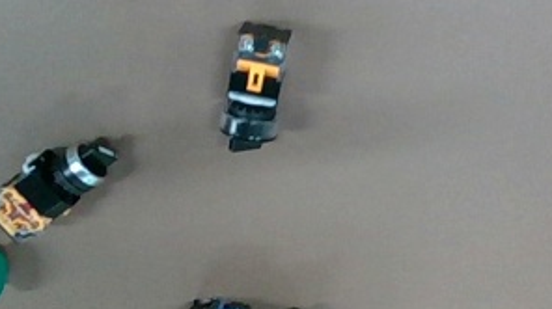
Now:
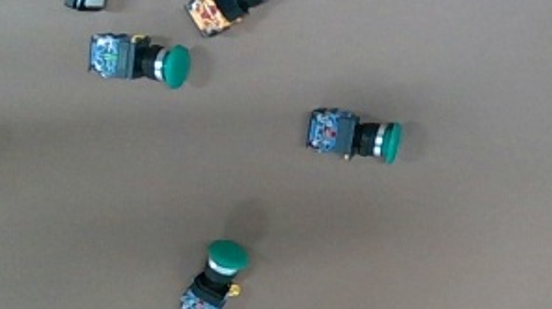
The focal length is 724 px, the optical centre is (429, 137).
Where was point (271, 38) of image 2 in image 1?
[117, 220]
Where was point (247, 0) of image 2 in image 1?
[71, 190]
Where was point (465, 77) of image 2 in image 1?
[383, 246]
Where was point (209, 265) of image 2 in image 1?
out of view
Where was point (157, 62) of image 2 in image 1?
out of view
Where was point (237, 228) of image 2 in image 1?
out of view
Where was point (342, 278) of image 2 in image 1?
out of view
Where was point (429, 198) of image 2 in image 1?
out of view
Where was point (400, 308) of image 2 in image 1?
out of view
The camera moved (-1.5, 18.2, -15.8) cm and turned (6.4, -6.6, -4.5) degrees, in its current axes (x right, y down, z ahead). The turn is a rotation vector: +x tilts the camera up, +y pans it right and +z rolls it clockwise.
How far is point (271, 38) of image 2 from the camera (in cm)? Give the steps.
In image 1: (117, 220)
Lens distortion: small
Without the rotation = (117, 220) rotated by (-6.4, 6.6, 4.5) degrees = (199, 277)
Shift in y = 277 - 38 = 239 px
Pixels from centre = 277 - 137 = 140 px
Depth = (focal length * move down - pixels from centre * move ahead) / shift = (724 * 18.2 - 140 * (-15.8)) / 239 = (13176.8 - (-2212)) / 239 = 15388.8 / 239 = 64.4 cm
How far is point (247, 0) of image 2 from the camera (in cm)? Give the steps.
In image 1: (71, 190)
Lens distortion: small
Without the rotation = (71, 190) rotated by (-6.4, 6.6, 4.5) degrees = (160, 243)
Shift in y = 243 - 0 = 243 px
Pixels from centre = 243 - 137 = 106 px
Depth = (focal length * move down - pixels from centre * move ahead) / shift = (724 * 18.2 - 106 * (-15.8)) / 243 = (13176.8 - (-1674.8)) / 243 = 14851.6 / 243 = 61.1 cm
